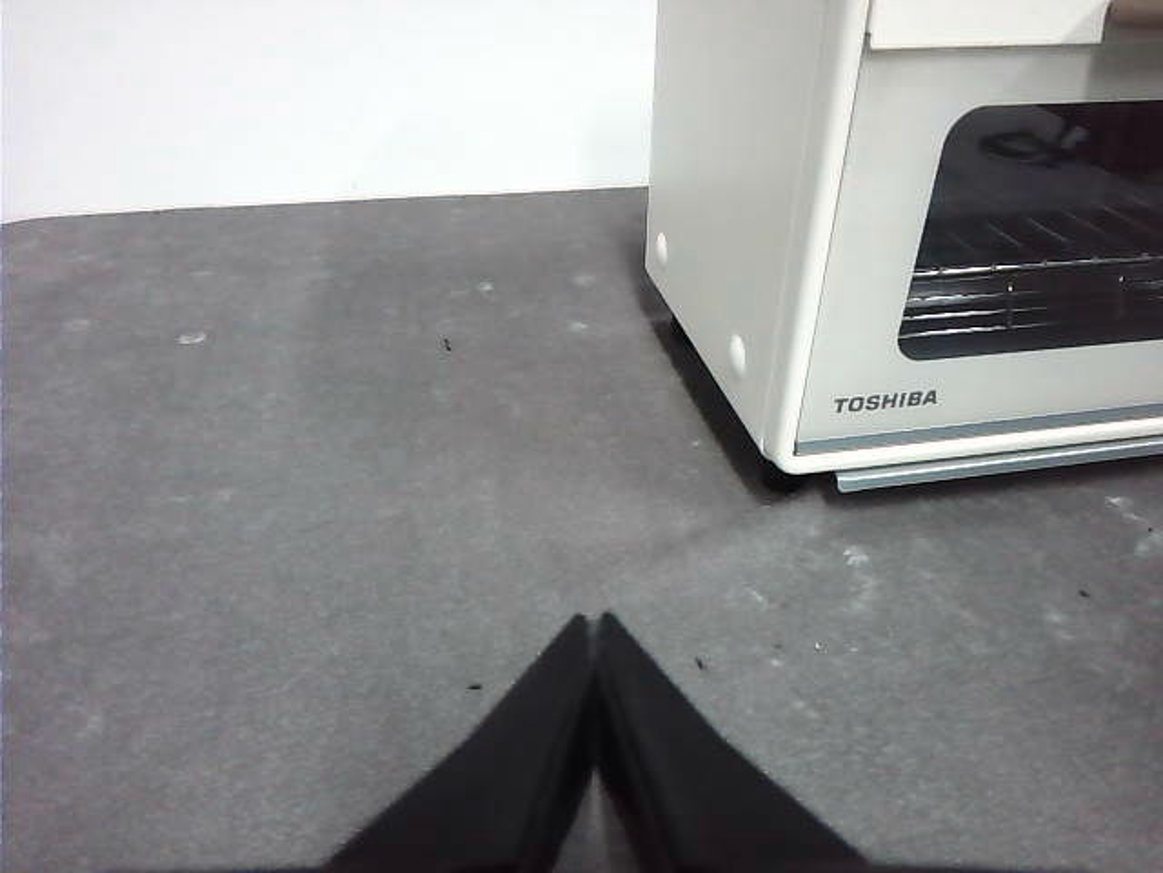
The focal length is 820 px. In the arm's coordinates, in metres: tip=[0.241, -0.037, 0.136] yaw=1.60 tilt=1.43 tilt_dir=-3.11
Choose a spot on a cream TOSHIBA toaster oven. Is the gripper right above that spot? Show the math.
Cream TOSHIBA toaster oven: at (905, 231)
Where the gripper would land: below the image
Gap right in the image: about 0.100 m
Gap up in the image: about 0.174 m
Image right, in the arm's axes = (cos(yaw), sin(yaw)) = (cos(1.60), sin(1.60)) = (-0.029, 1.000)
Image up, in the arm's axes = (-sin(yaw), cos(yaw)) = (-1.000, -0.029)
Move = gap right * image right + gap up * image up = 0.100 * (-0.029, 1.000) + 0.174 * (-1.000, -0.029) = (-0.177, 0.095) m
Target = tip + move = (0.241, -0.037) + (-0.177, 0.095) = (0.064, 0.058) m
Distance to move = sqrt((-0.177)^2 + 0.095^2) = 0.201 m
Lined up (within 0.02 m)? 0.201 >= 0.02, so no
